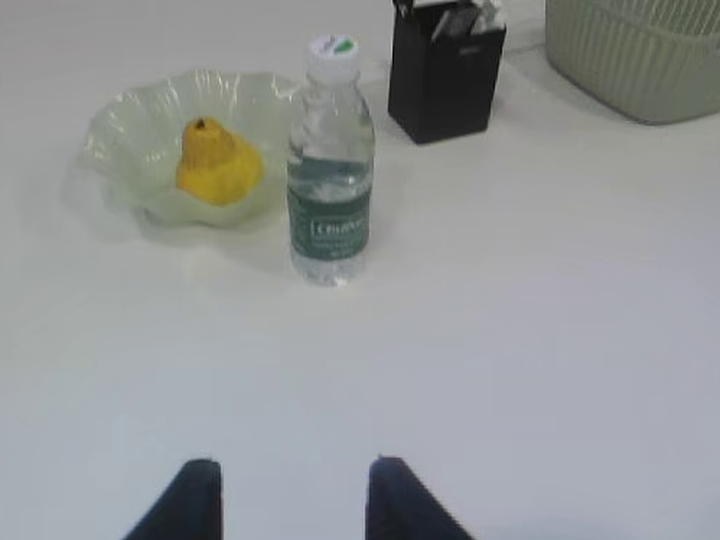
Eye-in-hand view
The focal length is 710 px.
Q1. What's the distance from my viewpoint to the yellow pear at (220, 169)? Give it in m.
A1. 0.566m

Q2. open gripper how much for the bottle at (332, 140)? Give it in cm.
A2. 5.6cm

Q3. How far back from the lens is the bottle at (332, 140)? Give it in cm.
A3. 45.5cm

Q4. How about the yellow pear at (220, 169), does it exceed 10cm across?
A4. no

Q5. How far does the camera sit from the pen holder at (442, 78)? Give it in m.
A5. 0.630m

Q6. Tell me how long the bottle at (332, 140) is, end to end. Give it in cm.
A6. 17.6cm

